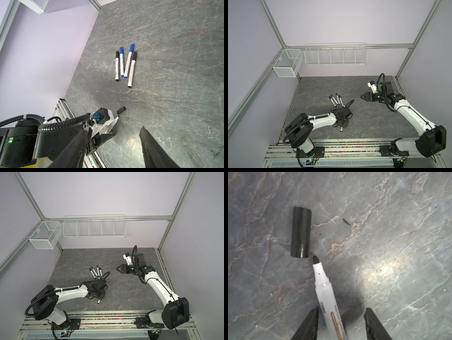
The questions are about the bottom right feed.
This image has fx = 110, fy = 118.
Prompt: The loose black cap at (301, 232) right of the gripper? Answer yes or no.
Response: no

